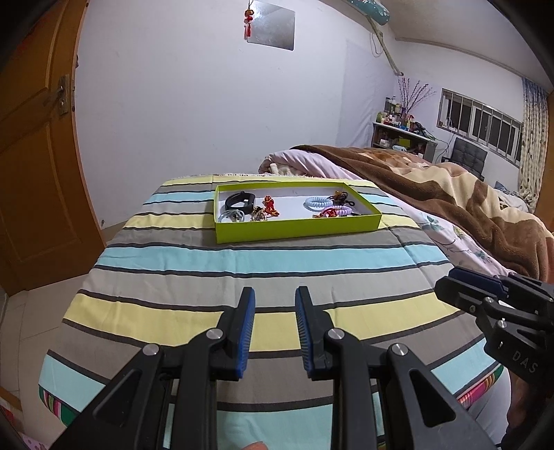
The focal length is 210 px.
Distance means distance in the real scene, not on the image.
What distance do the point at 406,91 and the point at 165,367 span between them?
308.8 centimetres

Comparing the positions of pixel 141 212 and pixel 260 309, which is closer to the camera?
pixel 260 309

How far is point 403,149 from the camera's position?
1942mm

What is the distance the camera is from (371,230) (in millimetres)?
349

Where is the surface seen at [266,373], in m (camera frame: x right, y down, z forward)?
(-0.007, 0.115, 0.154)

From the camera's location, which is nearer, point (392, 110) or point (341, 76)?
point (341, 76)

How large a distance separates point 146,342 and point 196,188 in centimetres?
37.1

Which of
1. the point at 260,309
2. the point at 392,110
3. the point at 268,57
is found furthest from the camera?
the point at 392,110

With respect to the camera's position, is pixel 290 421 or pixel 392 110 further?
pixel 392 110

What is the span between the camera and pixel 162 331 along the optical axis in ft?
0.574

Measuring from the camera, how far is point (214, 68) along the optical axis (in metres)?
0.958

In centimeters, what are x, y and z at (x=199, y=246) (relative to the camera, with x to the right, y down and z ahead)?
(-10.5, 1.2, 29.0)

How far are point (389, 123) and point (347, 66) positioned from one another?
915 mm

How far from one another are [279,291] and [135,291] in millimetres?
173

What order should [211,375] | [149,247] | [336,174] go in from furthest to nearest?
[336,174], [149,247], [211,375]

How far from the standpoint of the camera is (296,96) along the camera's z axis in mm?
1371

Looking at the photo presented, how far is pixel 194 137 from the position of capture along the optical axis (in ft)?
3.790

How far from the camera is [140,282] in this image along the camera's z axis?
0.730 ft

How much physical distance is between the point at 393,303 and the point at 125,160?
137.2 centimetres

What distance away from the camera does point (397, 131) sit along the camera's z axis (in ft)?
6.344

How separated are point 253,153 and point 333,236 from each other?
4.263 ft

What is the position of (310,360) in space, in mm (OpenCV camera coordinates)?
(14, 46, 69)

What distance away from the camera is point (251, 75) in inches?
43.59
